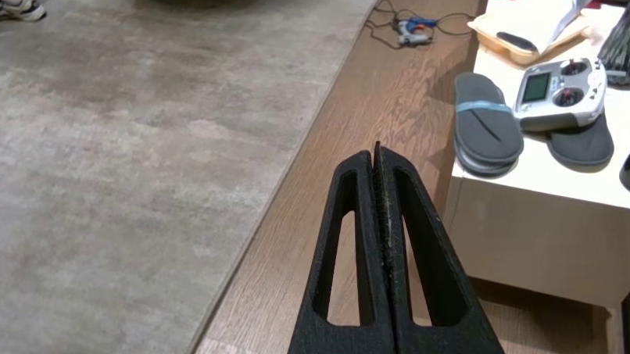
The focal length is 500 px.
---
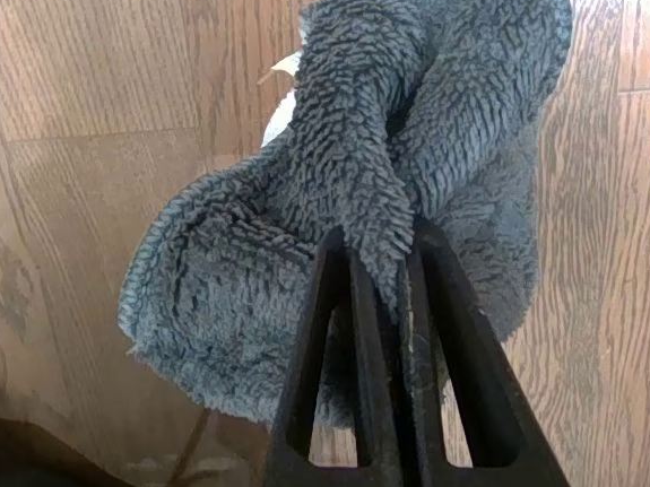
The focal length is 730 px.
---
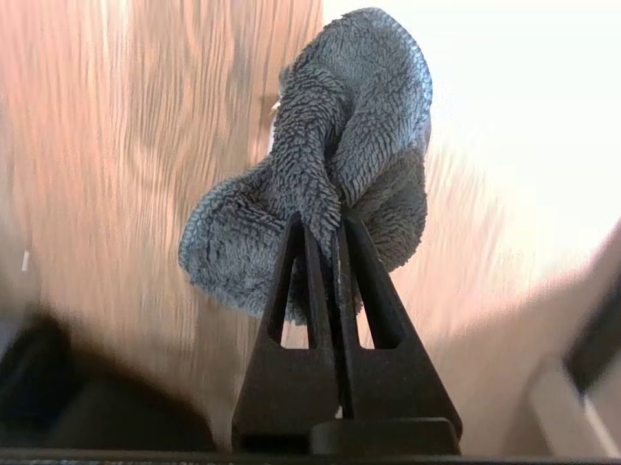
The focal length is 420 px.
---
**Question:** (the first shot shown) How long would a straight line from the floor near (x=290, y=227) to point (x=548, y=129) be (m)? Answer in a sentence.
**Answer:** Going straight from the floor near (x=290, y=227) to point (x=548, y=129) covers 0.69 metres.

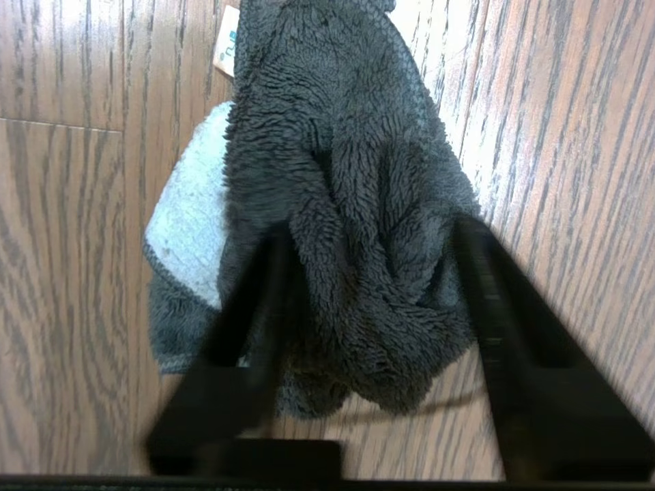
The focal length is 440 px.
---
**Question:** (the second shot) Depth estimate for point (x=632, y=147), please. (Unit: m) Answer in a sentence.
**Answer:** The estimated depth of point (x=632, y=147) from the camera is 0.46 metres.

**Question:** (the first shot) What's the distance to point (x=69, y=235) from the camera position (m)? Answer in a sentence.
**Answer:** Looking through the camera, point (x=69, y=235) is about 1.36 metres away.

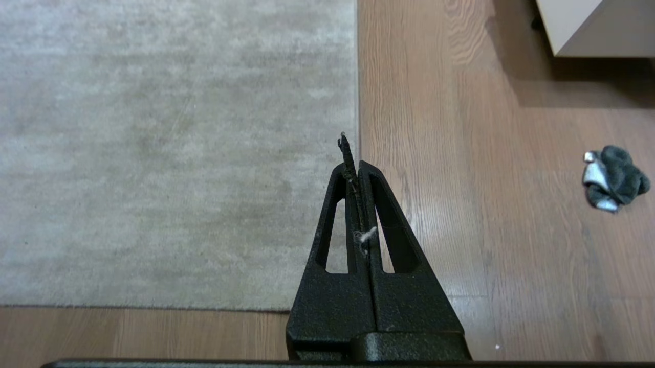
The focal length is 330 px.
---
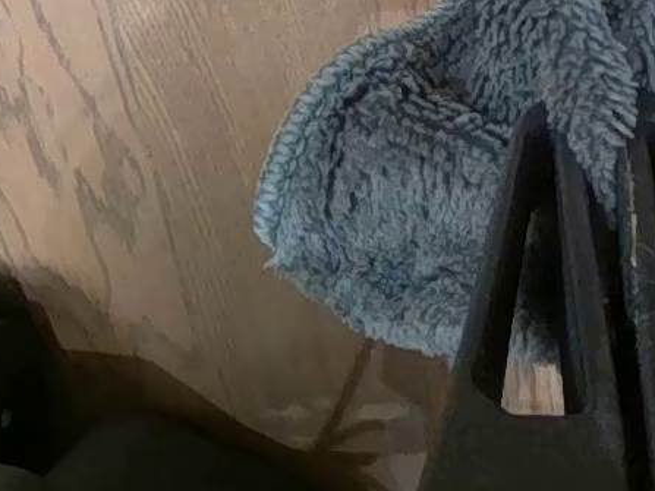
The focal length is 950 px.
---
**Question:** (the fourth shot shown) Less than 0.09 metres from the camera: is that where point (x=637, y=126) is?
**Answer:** No

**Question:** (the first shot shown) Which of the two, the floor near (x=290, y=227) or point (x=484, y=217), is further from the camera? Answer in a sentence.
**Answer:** Of the pair the floor near (x=290, y=227) and point (x=484, y=217), the one farther out is the floor near (x=290, y=227).

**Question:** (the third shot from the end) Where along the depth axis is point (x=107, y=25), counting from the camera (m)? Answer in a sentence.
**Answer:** The range from the camera to point (x=107, y=25) is 0.16 metres.

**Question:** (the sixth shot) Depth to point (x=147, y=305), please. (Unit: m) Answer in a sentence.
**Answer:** The photo places point (x=147, y=305) at a depth of 0.58 metres.

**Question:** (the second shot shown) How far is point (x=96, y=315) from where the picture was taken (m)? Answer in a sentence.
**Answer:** The distance between the lens and point (x=96, y=315) is 0.51 metres.

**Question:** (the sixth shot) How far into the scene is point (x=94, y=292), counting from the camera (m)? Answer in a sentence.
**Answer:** Relative to the camera, point (x=94, y=292) sits at a depth of 0.58 metres.

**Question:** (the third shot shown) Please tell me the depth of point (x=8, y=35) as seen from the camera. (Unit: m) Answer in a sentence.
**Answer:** The camera's distance to point (x=8, y=35) comes out to 0.34 metres.

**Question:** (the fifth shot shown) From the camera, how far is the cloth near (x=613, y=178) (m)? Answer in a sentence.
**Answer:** Judging by eye, the cloth near (x=613, y=178) is 0.75 metres from the camera.

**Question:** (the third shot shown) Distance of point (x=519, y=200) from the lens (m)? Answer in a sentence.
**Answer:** Relative to the camera, point (x=519, y=200) sits at a depth of 0.40 metres.

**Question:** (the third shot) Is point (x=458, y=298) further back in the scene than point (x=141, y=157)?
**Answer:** Yes

